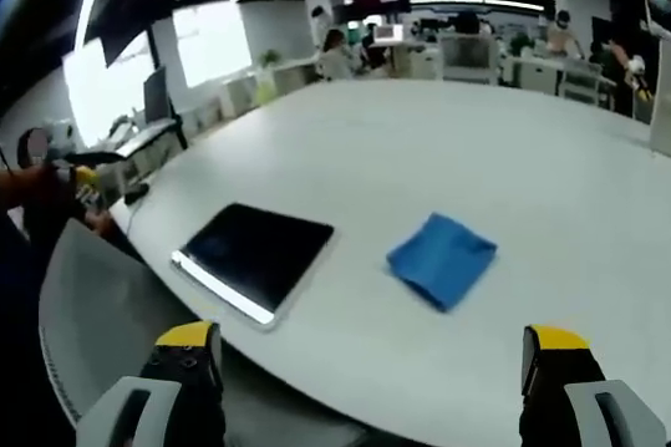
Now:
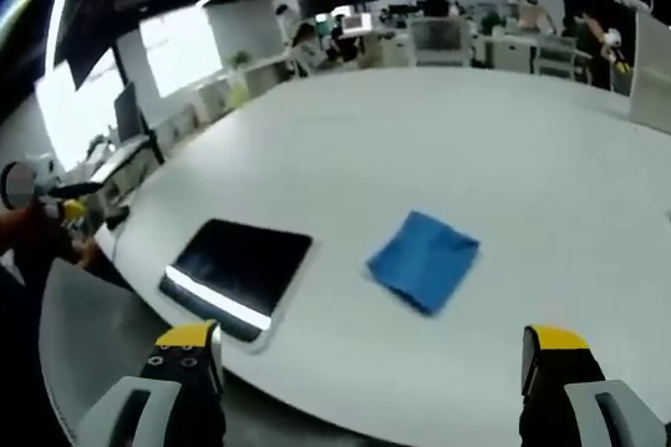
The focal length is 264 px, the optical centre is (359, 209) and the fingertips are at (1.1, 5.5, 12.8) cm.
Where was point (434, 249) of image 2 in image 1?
[452, 249]
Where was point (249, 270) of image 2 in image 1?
[267, 254]
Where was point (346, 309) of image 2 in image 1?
[362, 298]
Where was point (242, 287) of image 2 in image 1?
[257, 269]
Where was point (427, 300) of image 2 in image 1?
[443, 296]
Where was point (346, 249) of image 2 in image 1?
[367, 242]
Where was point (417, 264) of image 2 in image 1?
[435, 262]
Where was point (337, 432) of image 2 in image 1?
[338, 420]
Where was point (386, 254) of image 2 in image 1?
[406, 249]
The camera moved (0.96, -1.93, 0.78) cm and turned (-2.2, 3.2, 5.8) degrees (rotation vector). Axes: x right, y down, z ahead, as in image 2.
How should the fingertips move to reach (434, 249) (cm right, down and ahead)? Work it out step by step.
In image 1: (452, 249)
Lens distortion: small
Without the rotation = (452, 249) rotated by (2.2, -3.2, -5.8) degrees = (438, 229)
Shift in y = 229 − 249 = -20 px
Pixels from centre = 229 − 209 = 20 px
Depth = (focal length × move down − pixels from centre × move ahead) ÷ shift = (264 × (-1.93) − 20 × 0.78) ÷ (-20) = (-509.52 − 15.6) ÷ (-20) = -525.12 ÷ (-20) = 26.3 cm
Right of the camera ≈ 7.7 cm
Down from the camera ≈ 4.2 cm
From the fingertips = (right, down, depth) − fingertips = (7.7, 4.2, 26.3) − (1.1, 5.5, 12.8) = (6.6, -1.3, 13.5) cm
Would closing now pinch that exact spot? no
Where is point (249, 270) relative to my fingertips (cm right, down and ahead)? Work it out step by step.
In image 1: (267, 254)
Lens distortion: too large to triangulate
Estimated depth ≈ 30.2 cm
Right of the camera ≈ -13.7 cm
Down from the camera ≈ 7.7 cm
From the fingertips = (right, down, depth) − fingertips = (-13.7, 7.7, 30.2) − (1.1, 5.5, 12.8) = (-14.8, 2.2, 17.4) cm
Would closing now pinch that exact spot? no
